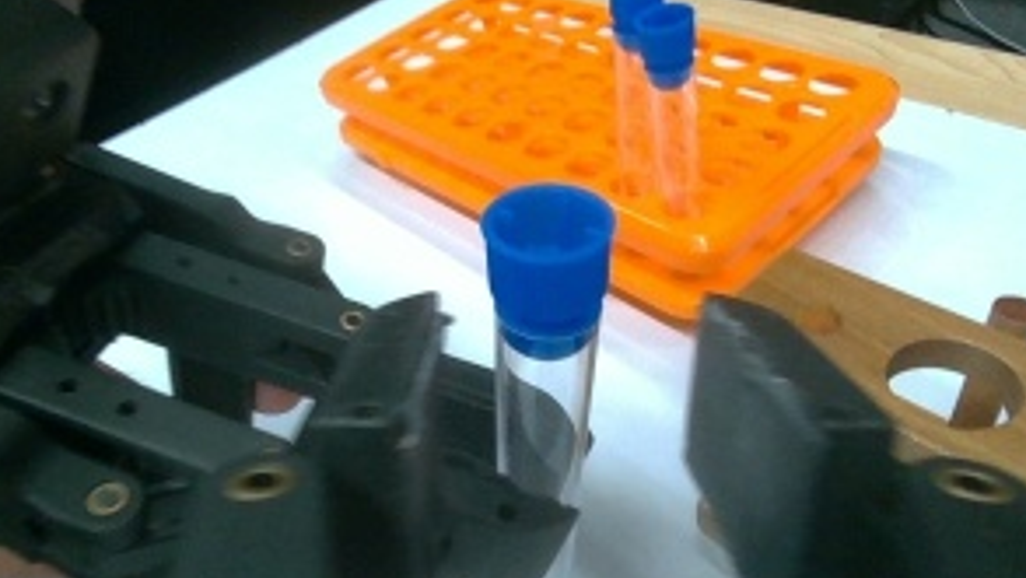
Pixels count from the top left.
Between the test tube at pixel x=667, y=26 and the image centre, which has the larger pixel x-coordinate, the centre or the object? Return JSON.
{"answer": "the object"}
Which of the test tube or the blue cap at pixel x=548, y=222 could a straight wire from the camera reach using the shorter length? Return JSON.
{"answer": "the blue cap"}
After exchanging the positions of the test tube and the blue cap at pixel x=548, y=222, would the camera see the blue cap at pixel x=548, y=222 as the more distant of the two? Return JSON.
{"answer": "yes"}
